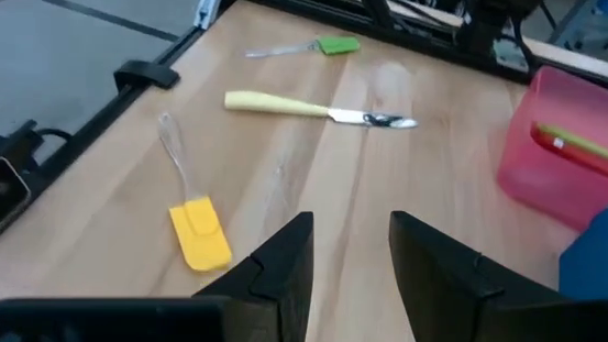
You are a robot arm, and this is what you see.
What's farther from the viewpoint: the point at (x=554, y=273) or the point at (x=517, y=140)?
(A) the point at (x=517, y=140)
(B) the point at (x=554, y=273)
(A)
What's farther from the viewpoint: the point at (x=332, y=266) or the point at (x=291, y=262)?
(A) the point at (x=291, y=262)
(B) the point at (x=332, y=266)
(B)
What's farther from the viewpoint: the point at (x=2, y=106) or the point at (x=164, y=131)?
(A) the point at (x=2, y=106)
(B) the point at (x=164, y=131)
(A)
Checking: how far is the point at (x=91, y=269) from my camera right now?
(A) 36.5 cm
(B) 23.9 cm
(B)
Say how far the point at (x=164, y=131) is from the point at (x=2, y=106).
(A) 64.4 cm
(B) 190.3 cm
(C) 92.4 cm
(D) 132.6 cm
(D)
